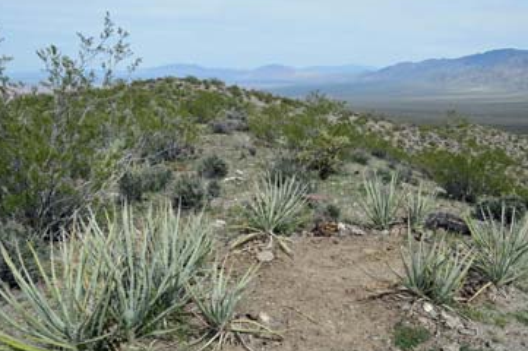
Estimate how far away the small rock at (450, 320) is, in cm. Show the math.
Edge pixels: (440, 317), (463, 326)
Actual size ≈ 24.5 cm
Size in pixels = √((463 - 440)² + (326 - 317)²) = 25 px
Focal length ≈ 500 px
Distance = focal length × actual size / size in pixels = 500 × 24.5 / 25 = 490.0 cm
